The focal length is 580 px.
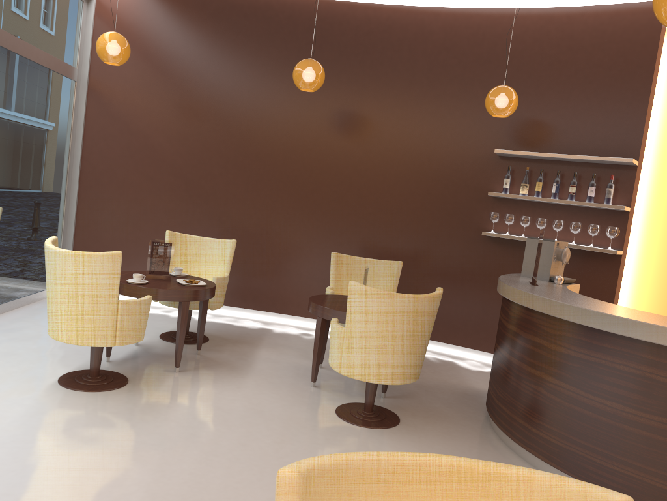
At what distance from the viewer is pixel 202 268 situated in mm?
5956

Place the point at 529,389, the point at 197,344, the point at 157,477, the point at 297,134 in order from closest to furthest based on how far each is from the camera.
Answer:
the point at 157,477 → the point at 529,389 → the point at 197,344 → the point at 297,134

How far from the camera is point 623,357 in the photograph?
3.24m

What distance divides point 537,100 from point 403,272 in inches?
92.2

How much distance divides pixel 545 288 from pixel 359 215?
288 centimetres

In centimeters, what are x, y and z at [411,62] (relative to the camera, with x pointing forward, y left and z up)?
(652, -89, 211)

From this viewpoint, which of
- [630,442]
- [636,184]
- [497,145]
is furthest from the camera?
[497,145]

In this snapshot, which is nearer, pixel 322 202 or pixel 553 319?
pixel 553 319

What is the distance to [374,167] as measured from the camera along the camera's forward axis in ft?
21.9

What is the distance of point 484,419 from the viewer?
4.51 meters

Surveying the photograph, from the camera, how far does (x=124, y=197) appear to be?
22.7ft

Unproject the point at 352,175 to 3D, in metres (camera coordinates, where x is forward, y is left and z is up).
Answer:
(6.73, -0.22, 0.87)

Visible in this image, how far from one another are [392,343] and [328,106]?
3703 mm

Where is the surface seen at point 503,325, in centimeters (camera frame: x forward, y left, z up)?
(430, -126, -55)

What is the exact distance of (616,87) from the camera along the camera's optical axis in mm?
5679

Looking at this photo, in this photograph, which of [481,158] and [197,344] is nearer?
[197,344]

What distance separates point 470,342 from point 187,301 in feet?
10.8

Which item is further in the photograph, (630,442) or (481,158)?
(481,158)

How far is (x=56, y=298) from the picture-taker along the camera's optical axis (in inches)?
152

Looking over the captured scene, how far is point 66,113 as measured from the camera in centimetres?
653

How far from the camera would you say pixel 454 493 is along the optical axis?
1.30 meters

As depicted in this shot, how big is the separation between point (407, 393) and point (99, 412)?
244cm

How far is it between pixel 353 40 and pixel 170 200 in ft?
9.33
